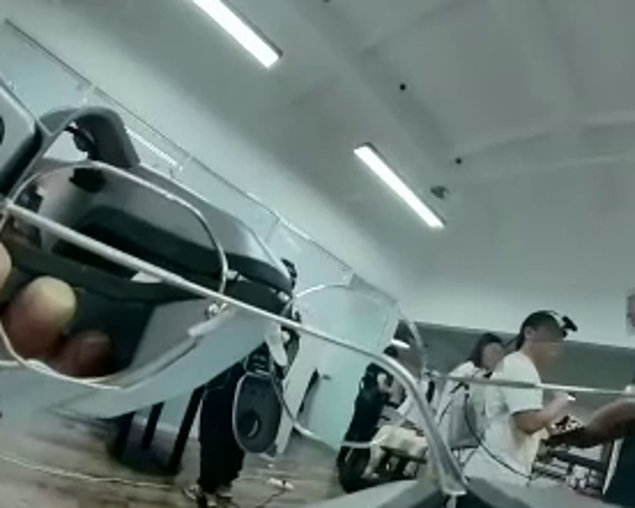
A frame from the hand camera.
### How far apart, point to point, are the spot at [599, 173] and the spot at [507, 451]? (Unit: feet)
Estimated: 9.8 feet.

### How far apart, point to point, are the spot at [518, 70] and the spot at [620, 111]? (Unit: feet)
Estimated: 3.1 feet.

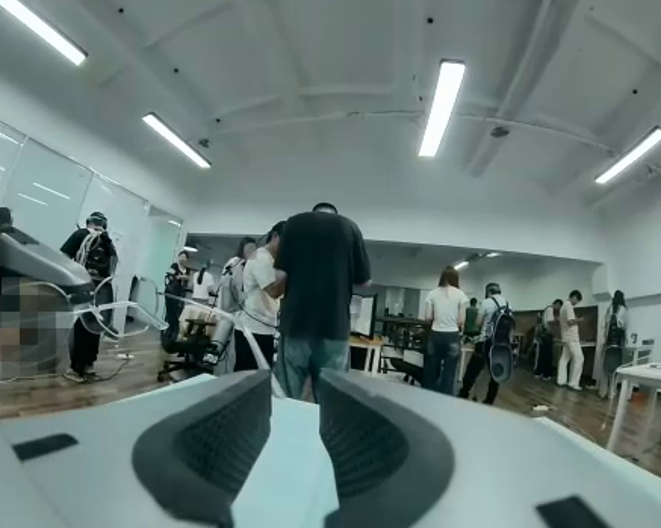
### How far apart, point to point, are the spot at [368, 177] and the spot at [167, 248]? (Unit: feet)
Estimated: 13.6 feet.

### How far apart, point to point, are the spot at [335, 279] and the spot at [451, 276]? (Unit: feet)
Estimated: 5.8 feet.

